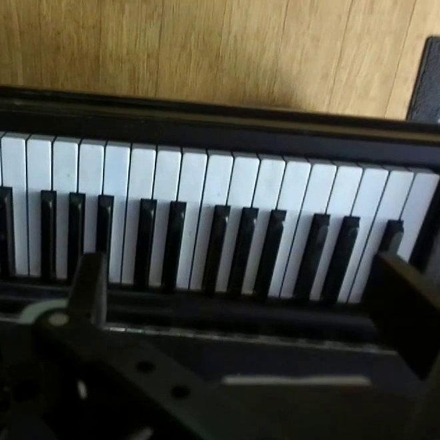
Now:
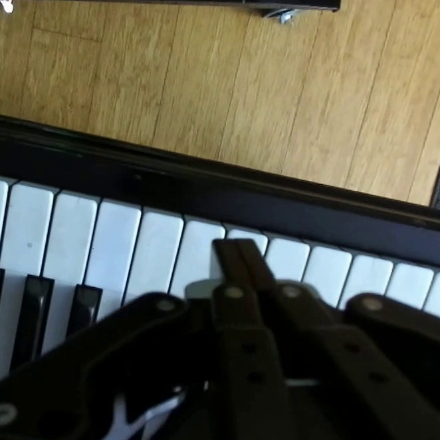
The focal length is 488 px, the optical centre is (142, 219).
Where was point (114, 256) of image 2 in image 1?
[117, 177]
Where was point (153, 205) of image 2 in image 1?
[138, 141]
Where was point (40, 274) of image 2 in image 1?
[77, 191]
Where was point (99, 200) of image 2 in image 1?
[104, 144]
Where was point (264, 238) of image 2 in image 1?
[205, 156]
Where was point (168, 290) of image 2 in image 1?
[152, 192]
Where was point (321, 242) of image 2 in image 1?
[243, 153]
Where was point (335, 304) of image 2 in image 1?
[253, 189]
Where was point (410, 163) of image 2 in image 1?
[397, 40]
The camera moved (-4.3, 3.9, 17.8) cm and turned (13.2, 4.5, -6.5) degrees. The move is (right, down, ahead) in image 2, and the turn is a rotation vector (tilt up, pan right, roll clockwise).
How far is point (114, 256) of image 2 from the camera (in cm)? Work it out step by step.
In image 1: (117, 177)
Lens distortion: small
Corrected for the turn = (117, 177) rotated by (-13.2, -4.5, 6.5) degrees = (77, 285)
Disparity in x = 77 − 114 = -37 px
Pixels from centre = 77 − 142 = -65 px
Depth = (focal length × move right − pixels from centre × move ahead) / disparity = (488 × (-4.3) − (-65) × 17.8) / (-37) = (-2098.4 − (-1157)) / (-37) = -941.4 / (-37) = 25.4 cm
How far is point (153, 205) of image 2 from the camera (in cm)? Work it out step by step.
In image 1: (138, 141)
Lens distortion: small
Corrected for the turn = (138, 141) rotated by (-13.2, -4.5, 6.5) degrees = (102, 252)
Disparity in x = 102 − 153 = -51 px
Pixels from centre = 102 − 142 = -40 px
Depth = (focal length × move right − pixels from centre × move ahead) / disparity = (488 × (-4.3) − (-40) × 17.8) / (-51) = (-2098.4 − (-712)) / (-51) = -1386.4 / (-51) = 27.2 cm
